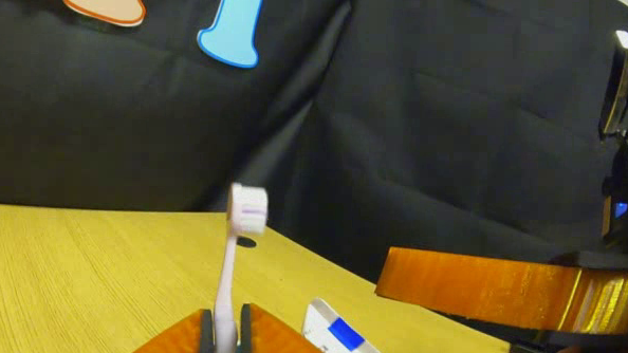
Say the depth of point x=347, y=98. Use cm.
The camera is 90.4cm from point x=347, y=98.

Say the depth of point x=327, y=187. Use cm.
The camera is 91.8cm from point x=327, y=187.

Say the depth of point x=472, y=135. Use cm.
The camera is 76.4cm from point x=472, y=135.

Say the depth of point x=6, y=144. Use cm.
The camera is 32.2cm from point x=6, y=144.

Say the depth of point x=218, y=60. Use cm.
The camera is 58.4cm from point x=218, y=60.

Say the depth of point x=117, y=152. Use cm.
The camera is 48.8cm from point x=117, y=152.

